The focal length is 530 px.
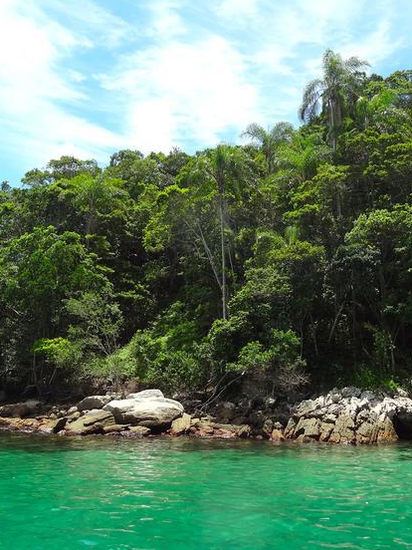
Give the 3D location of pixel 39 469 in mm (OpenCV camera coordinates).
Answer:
(-3908, 4552, 13089)

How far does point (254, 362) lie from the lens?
1994 centimetres

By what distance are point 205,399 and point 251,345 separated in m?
3.83

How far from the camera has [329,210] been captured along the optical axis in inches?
949

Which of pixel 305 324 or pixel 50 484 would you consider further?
pixel 305 324

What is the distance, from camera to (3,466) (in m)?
13.5

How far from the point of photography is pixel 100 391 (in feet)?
82.6

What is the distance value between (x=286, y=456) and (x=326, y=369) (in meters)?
7.59

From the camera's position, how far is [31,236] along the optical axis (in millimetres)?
27768

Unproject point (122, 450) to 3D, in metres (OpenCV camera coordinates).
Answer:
(-2.41, 5.11, 16.10)

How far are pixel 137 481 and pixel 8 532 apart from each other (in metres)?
3.92

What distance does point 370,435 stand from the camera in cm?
1706

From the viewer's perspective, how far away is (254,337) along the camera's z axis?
21.7 metres

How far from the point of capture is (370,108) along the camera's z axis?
28528 mm

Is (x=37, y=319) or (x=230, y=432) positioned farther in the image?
(x=37, y=319)

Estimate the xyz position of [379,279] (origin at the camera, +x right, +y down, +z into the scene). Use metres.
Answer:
(6.81, 0.17, 20.51)

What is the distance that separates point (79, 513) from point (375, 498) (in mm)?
5230

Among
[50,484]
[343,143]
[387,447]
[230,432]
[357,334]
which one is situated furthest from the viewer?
[343,143]

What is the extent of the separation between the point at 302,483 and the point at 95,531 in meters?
4.90

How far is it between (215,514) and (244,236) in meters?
19.3

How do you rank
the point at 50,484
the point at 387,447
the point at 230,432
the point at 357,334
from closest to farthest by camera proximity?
the point at 50,484
the point at 387,447
the point at 230,432
the point at 357,334

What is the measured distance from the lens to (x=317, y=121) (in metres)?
31.9

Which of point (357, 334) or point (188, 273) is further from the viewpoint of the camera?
point (188, 273)
